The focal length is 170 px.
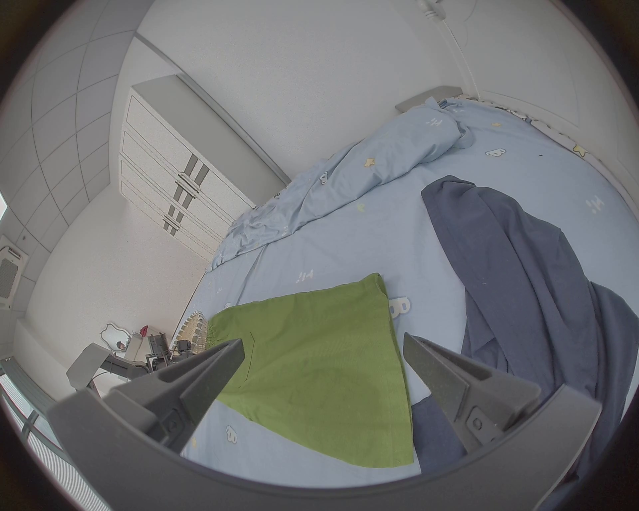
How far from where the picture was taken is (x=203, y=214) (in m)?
1.480

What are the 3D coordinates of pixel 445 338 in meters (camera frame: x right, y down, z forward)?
(0.154, 0.100, 0.168)

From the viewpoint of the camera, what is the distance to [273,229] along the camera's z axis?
2.235 feet

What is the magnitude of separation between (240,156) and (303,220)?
1186 millimetres

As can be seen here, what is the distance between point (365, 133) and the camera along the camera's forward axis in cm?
114.2

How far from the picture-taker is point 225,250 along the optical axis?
3.219 ft

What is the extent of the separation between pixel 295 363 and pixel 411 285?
21.7 cm

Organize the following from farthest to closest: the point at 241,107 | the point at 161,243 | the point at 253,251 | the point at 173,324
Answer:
the point at 173,324 → the point at 161,243 → the point at 241,107 → the point at 253,251

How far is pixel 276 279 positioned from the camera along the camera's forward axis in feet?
1.601

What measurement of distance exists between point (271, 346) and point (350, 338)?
0.174 metres

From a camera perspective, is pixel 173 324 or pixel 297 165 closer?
pixel 297 165

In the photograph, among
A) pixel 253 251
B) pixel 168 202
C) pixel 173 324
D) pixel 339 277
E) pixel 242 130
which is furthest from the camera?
pixel 173 324

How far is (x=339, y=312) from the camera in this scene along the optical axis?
0.273 m

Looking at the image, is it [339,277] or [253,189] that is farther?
[253,189]

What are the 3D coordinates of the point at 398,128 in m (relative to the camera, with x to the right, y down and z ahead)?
(0.250, -0.397, 0.434)

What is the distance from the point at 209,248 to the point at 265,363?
2.123 meters

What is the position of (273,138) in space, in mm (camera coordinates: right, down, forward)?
(-399, -1032, 1316)

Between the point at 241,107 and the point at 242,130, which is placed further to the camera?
the point at 242,130

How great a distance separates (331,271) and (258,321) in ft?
0.661

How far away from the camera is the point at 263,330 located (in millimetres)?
344

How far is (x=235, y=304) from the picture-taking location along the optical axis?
56.2cm

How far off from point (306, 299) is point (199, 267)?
2.650 m

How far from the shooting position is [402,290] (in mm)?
243
